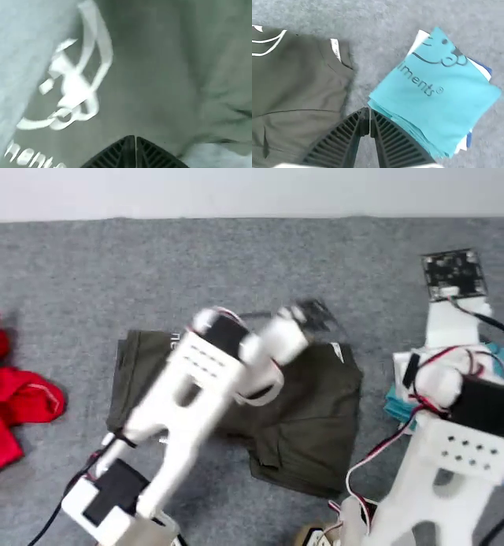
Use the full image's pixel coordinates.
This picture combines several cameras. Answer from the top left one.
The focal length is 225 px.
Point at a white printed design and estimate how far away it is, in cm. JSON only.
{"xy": [73, 88], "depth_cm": 22.2}
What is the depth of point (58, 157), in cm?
23.9
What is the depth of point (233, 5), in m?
0.19
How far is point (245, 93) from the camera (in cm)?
20.4
